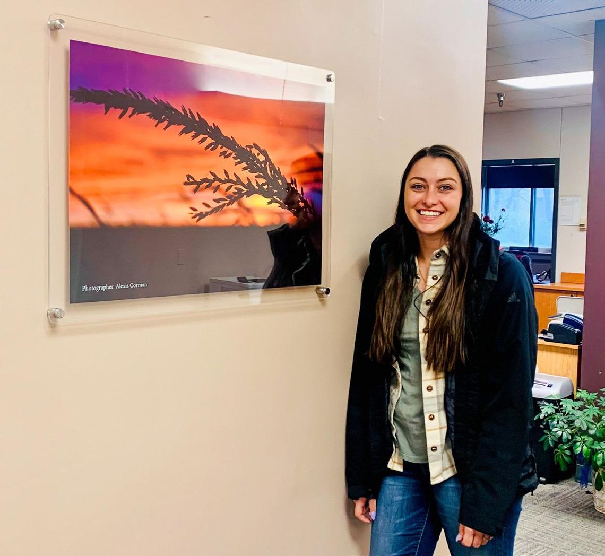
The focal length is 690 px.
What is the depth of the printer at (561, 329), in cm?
434.8
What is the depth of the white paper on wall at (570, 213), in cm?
765.2
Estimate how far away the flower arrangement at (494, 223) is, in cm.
772.3
